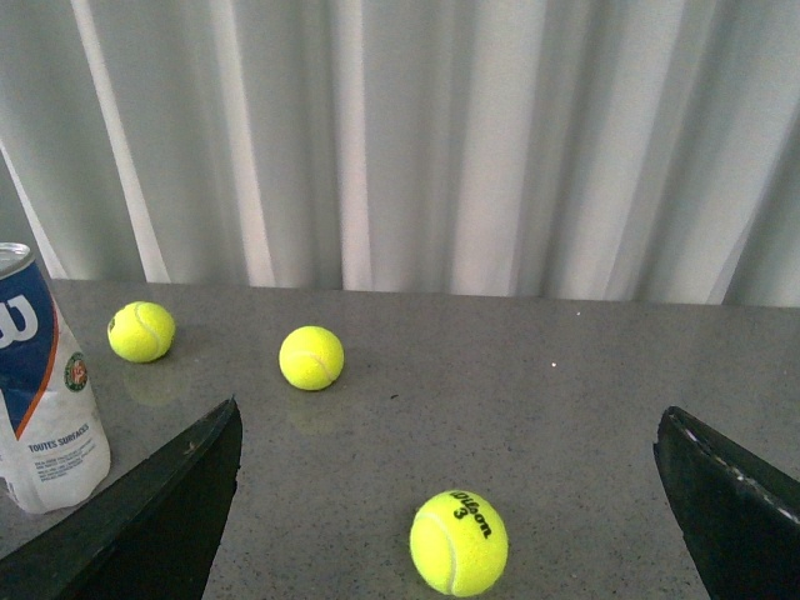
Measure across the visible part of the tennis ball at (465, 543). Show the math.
Real span ~ 6.6 cm
Opposite edges: (409, 543), (508, 543)
Apparent span = 508 - 409 = 99 px
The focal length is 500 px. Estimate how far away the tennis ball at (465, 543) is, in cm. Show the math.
Distance = focal length * real span / apparent span = 500 * 6.6 / 99 = 33.3 cm
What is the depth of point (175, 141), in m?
0.641
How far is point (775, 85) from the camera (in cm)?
57.1
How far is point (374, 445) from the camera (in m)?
0.465
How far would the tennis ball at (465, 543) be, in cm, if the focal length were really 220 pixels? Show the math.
Distance = focal length * real span / apparent span = 220 * 6.6 / 99 = 14.7 cm
